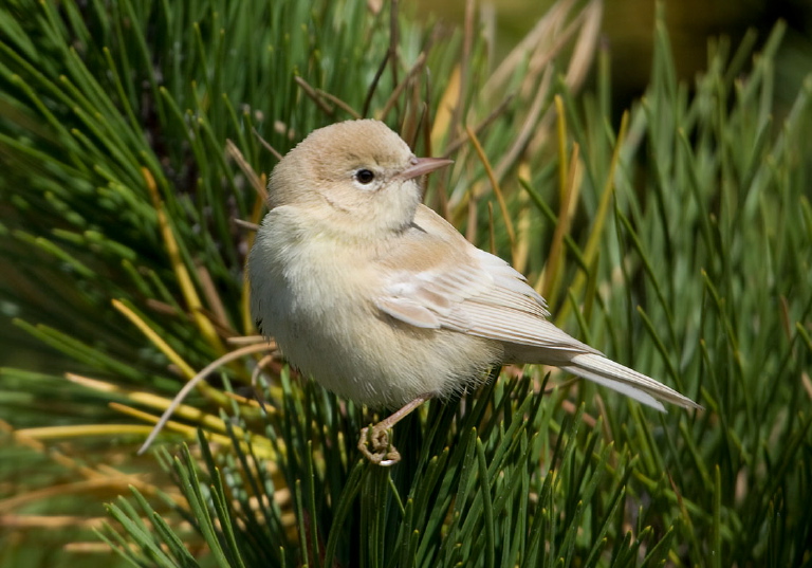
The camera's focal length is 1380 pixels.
Question: What's the actual width across the bird at [397, 287] in centimetres? Answer in JSON.
Answer: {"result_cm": 6.2}

Question: Depth to the bird at [397, 287], please. I need it in centimetres. Answer in JSON.
Answer: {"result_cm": 33.5}

Question: I want to know how far the yellow pine needle at [598, 219] is from the camera. I need it in centimetres. Answer in JSON.
Answer: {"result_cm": 31.1}

